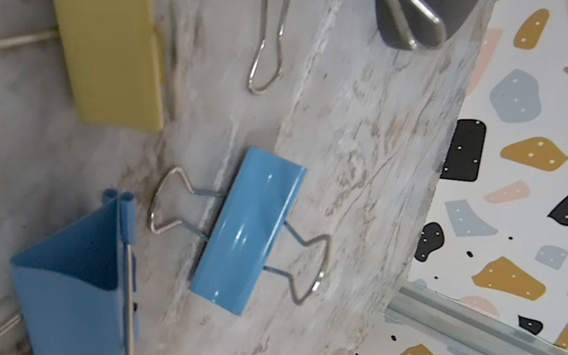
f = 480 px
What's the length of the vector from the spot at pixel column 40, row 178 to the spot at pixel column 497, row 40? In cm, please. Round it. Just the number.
41
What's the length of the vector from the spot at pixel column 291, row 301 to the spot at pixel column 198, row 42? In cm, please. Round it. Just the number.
17
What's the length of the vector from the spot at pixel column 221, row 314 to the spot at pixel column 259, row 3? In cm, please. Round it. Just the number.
11
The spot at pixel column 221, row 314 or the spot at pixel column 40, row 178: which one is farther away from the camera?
spot at pixel column 221, row 314
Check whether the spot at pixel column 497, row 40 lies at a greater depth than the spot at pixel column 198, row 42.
yep
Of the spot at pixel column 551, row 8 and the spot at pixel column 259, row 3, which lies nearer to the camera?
spot at pixel column 259, row 3
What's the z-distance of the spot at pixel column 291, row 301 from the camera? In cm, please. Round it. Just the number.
27
